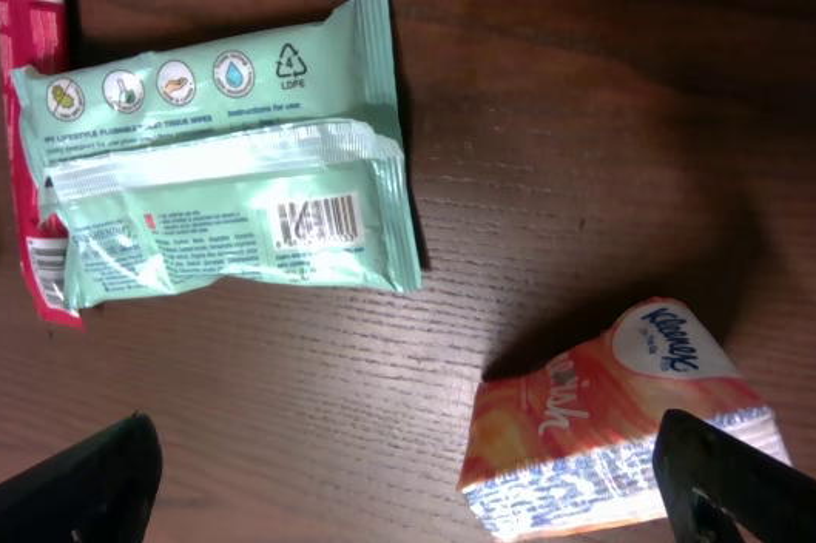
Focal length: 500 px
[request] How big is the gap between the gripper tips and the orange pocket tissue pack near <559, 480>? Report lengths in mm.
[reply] approx. 47 mm
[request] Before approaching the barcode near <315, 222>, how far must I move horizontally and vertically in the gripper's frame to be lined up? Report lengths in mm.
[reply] left by 26 mm and up by 22 mm
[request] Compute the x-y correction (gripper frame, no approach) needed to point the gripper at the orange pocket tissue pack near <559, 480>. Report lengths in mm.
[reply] right by 38 mm and down by 23 mm
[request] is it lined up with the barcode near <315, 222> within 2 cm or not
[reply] no
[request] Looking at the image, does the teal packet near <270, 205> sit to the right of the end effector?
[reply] no
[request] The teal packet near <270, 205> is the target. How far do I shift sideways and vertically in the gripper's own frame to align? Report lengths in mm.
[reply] left by 39 mm and up by 27 mm
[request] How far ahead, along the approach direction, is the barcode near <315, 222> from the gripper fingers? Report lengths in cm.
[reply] approx. 7.4 cm
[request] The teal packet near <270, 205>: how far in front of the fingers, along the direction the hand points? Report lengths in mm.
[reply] approx. 76 mm
